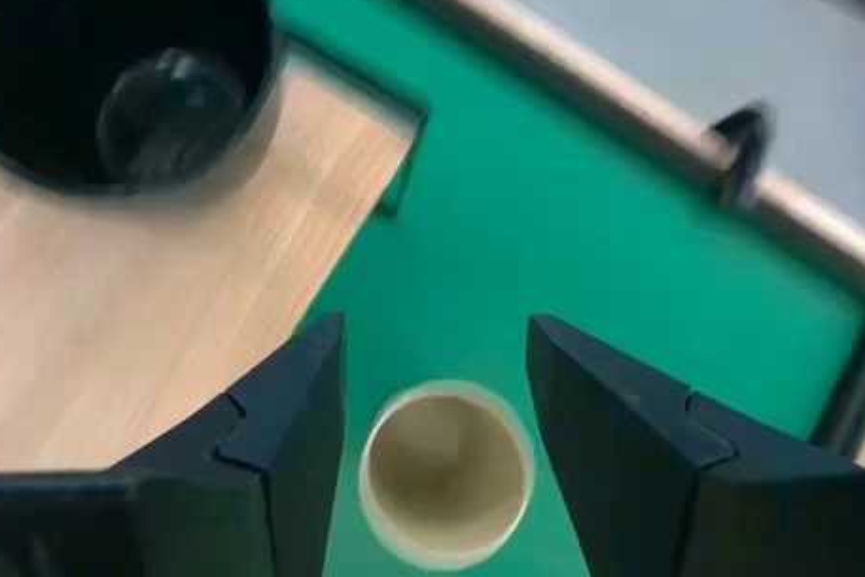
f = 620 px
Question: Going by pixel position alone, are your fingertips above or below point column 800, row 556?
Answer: above

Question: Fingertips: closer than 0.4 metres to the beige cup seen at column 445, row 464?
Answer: yes

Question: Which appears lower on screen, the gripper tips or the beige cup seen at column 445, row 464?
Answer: the beige cup seen at column 445, row 464

